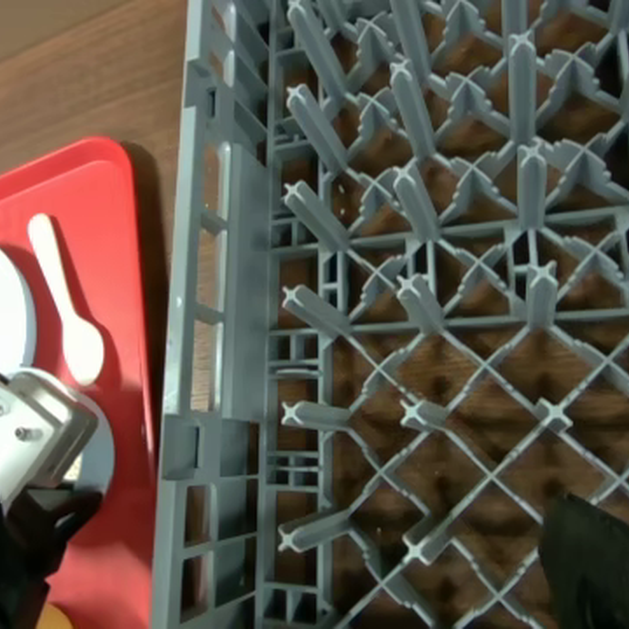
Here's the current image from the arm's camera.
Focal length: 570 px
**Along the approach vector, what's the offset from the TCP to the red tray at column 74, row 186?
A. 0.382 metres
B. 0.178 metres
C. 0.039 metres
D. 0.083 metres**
A

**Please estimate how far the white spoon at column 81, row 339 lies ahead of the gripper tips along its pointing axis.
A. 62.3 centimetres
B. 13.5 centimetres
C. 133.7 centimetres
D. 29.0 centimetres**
D

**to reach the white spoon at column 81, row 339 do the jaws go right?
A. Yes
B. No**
B

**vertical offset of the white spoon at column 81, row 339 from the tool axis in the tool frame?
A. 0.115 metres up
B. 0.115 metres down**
B

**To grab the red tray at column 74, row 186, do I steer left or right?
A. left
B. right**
A

